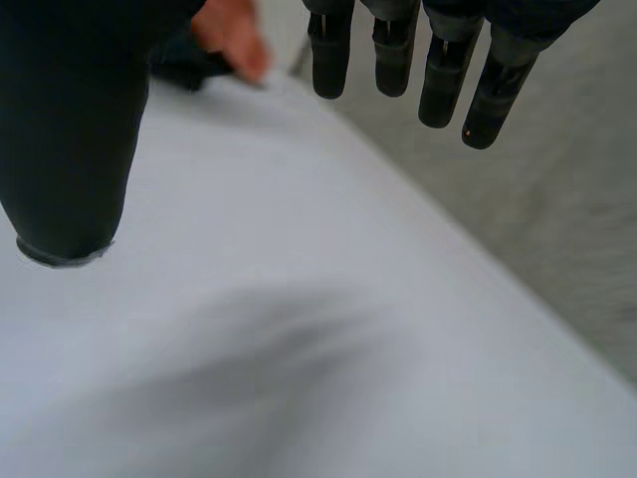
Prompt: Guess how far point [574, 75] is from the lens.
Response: 533 mm.

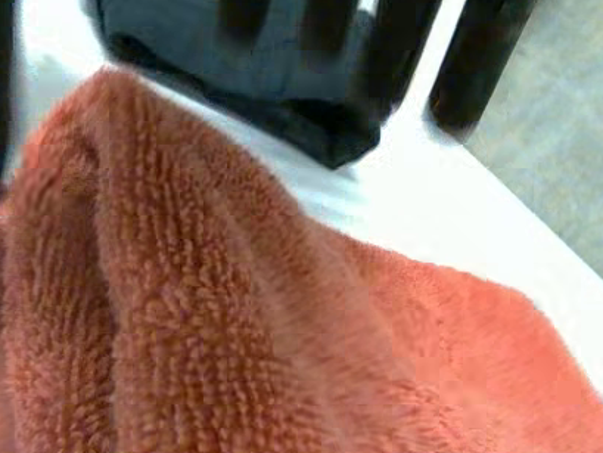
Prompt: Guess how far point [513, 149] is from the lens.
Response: 743 mm.

